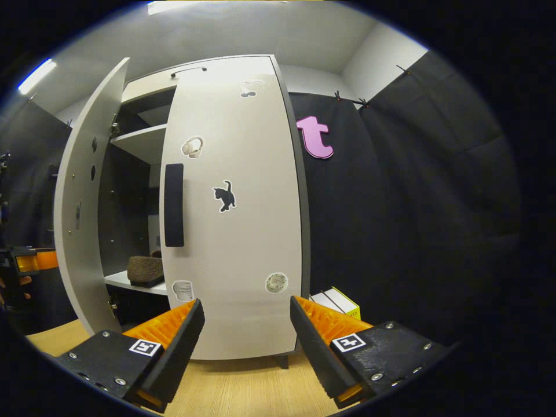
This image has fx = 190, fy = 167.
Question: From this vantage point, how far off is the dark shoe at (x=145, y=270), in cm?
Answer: Estimated at 31 centimetres.

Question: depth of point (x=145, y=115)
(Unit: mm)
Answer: 483 millimetres.

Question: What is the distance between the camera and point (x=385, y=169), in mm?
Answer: It's roughly 966 millimetres from the lens.

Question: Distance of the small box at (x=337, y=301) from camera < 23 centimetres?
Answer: no

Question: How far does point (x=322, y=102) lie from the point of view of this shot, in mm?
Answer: Somewhere near 1071 millimetres.

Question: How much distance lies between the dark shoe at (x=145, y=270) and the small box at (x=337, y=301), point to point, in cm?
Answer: The distance is about 50 centimetres.

